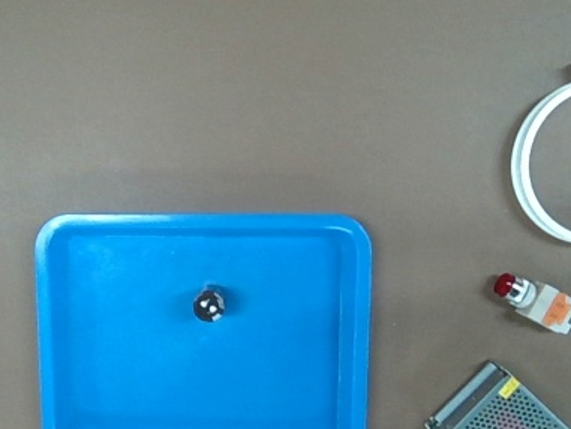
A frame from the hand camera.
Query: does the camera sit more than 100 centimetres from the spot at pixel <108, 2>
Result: no
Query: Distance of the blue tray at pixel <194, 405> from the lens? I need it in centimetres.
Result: 59.7 centimetres
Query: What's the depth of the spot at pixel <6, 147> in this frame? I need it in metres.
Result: 0.581 metres
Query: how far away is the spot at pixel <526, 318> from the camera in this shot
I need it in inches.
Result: 24.3 inches
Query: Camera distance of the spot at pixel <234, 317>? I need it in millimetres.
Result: 598 millimetres
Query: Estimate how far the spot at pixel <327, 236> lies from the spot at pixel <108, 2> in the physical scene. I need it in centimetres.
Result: 32.0 centimetres
